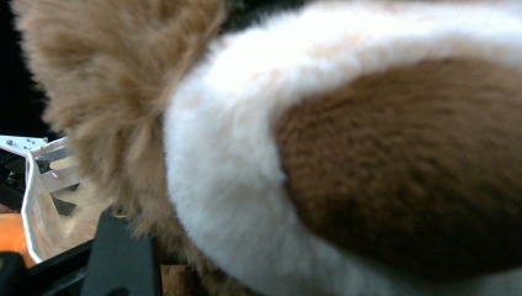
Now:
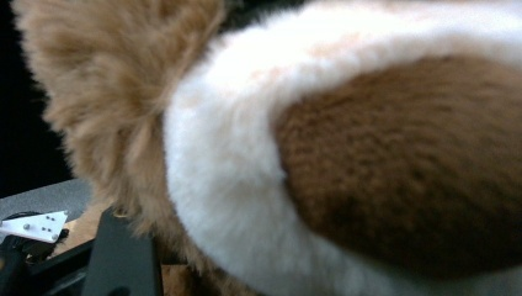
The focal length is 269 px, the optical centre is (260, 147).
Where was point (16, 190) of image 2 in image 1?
out of view
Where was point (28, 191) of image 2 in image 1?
out of view
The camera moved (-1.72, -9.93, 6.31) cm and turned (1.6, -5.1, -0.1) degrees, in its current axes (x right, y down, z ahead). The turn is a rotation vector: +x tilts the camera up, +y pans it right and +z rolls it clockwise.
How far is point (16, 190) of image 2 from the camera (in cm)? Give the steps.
Same point in image 1: out of view, so can't triangulate
Depth ≈ 114.0 cm
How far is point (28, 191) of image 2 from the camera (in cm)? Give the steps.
Same point in image 1: out of view, so can't triangulate
Depth ≈ 117.4 cm
